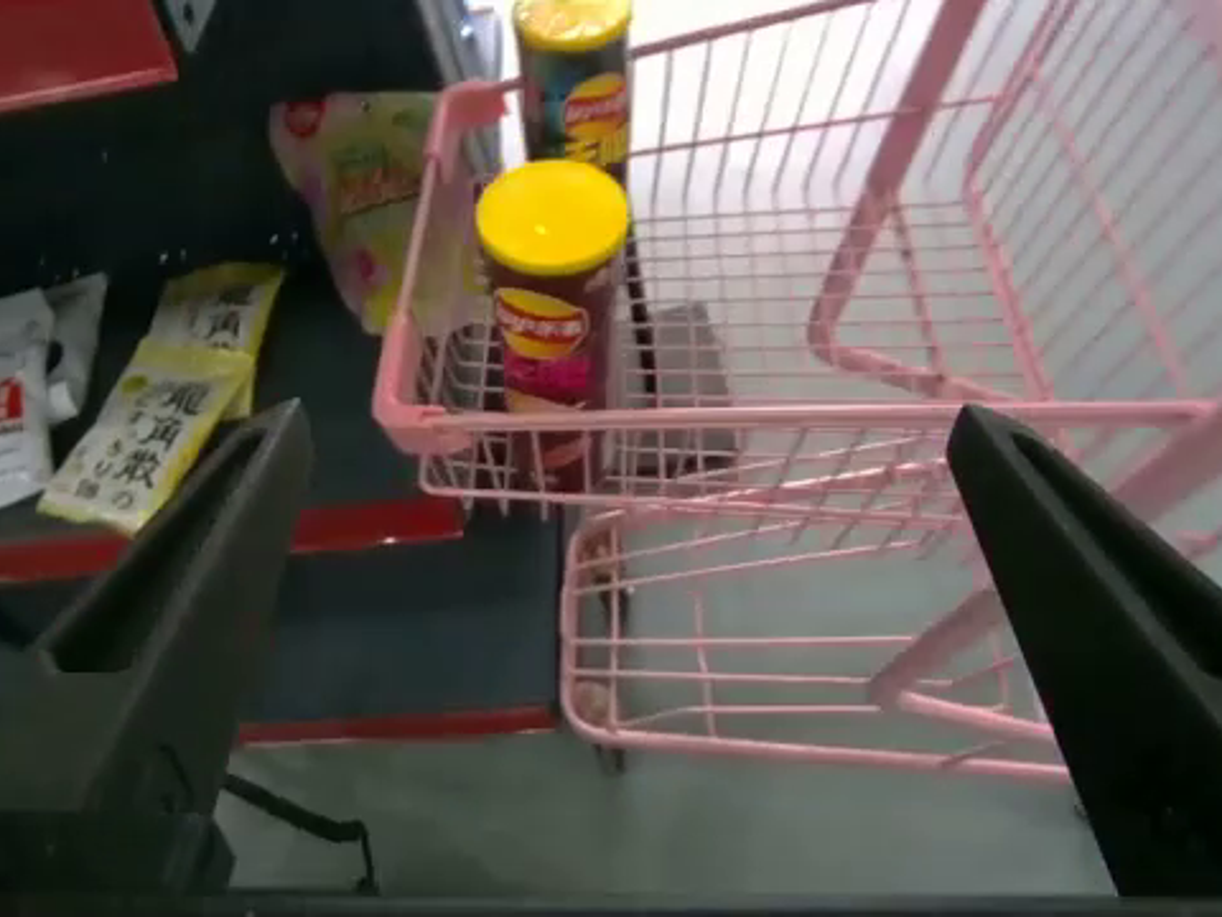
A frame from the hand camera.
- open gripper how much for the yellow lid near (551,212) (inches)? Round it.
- 3in
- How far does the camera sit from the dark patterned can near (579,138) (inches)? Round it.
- It's roughly 20in from the lens.
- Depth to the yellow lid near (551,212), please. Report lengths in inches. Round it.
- About 14in from the camera.
